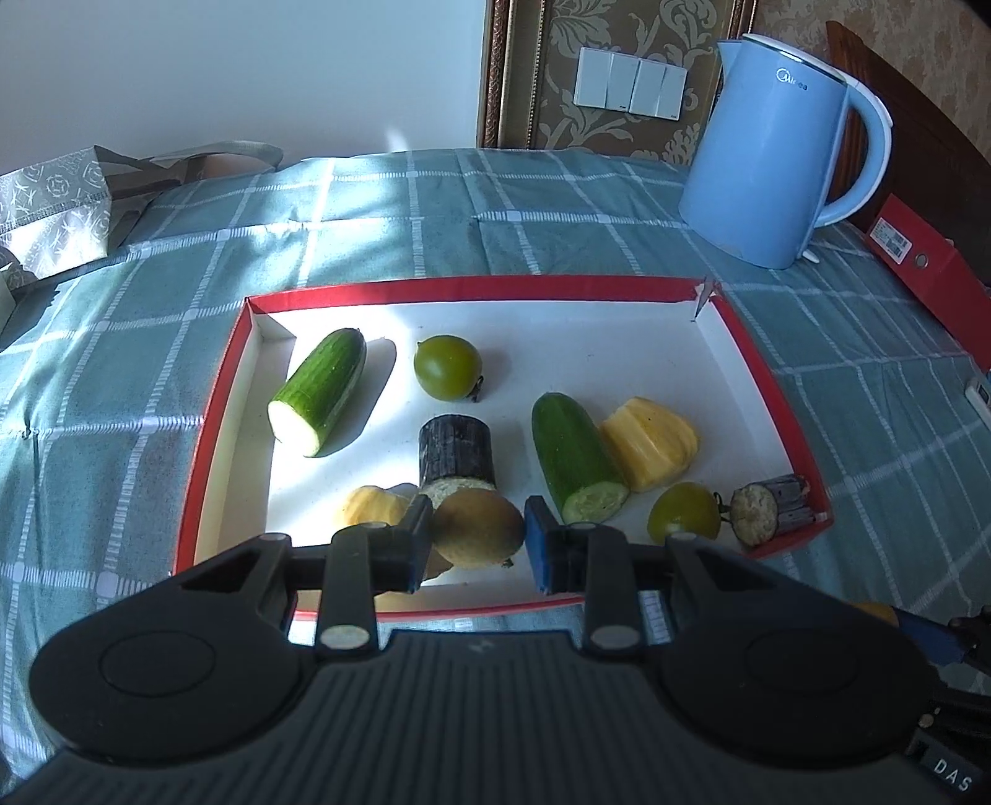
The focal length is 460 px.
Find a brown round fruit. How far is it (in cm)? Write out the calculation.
Position in the image: (476, 526)
Endpoints: (478, 488), (478, 567)
Size in the image = 567 - 488 = 79 px
Physical size ≈ 2.5 cm
Distance from the camera = focal length × physical size / size in the image = 460 × 2.5 / 79 = 14.6 cm
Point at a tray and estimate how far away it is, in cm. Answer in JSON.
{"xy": [596, 339], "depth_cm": 29.2}
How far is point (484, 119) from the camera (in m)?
0.532
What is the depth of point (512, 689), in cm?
5.0
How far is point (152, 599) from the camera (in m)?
0.058
